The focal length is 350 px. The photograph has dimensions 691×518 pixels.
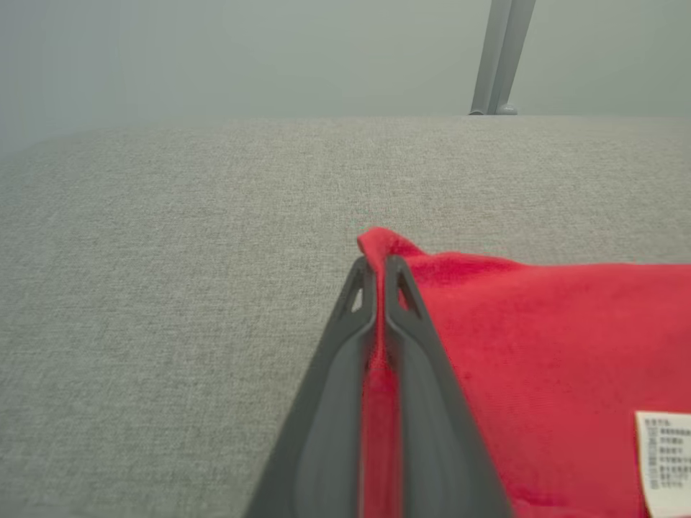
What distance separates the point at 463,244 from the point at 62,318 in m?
0.20

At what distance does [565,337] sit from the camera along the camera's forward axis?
0.448ft

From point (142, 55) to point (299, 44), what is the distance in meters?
0.24

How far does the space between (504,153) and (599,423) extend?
0.19m

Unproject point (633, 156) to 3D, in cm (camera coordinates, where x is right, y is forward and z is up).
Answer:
(21.3, 23.7, 7.6)

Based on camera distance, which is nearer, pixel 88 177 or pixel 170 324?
pixel 170 324

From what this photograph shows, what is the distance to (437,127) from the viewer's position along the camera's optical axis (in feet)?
0.95

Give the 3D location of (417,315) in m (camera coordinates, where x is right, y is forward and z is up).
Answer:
(0.017, 0.083, -0.013)

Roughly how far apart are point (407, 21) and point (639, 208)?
44.9 cm

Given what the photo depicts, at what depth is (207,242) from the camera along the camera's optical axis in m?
0.19

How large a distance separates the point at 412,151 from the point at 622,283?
159 millimetres

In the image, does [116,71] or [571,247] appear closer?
[571,247]

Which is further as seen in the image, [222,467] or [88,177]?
[88,177]

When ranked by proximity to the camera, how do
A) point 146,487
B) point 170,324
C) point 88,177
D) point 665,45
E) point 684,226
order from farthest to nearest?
point 665,45 → point 88,177 → point 684,226 → point 170,324 → point 146,487

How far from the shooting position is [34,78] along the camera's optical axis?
0.56 metres

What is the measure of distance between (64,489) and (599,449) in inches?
7.17

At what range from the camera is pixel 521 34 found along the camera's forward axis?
1.681 ft

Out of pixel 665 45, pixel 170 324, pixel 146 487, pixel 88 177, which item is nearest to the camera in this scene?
pixel 146 487

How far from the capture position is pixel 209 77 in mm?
556

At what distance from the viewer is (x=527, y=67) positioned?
551 millimetres

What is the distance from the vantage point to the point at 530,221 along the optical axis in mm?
190

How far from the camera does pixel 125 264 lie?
0.19 meters

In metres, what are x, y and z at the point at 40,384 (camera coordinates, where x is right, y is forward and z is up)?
(-0.124, 0.146, -0.051)
